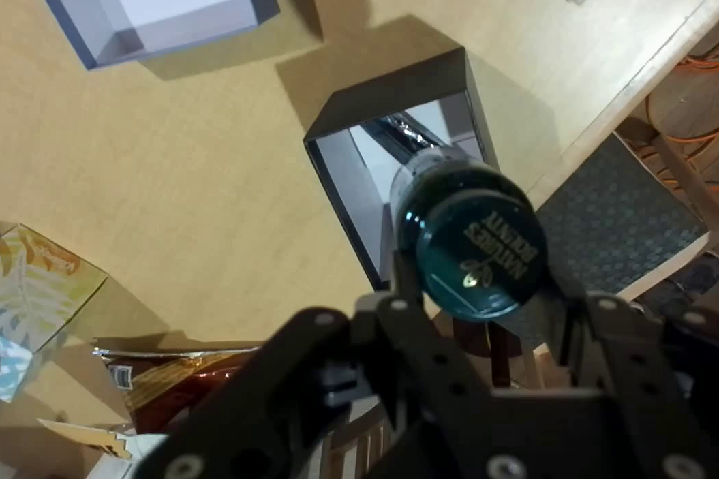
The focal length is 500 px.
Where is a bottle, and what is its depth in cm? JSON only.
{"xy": [469, 232], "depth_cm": 14.6}
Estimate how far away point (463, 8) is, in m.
0.39
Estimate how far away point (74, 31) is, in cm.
39.3
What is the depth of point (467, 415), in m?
0.08
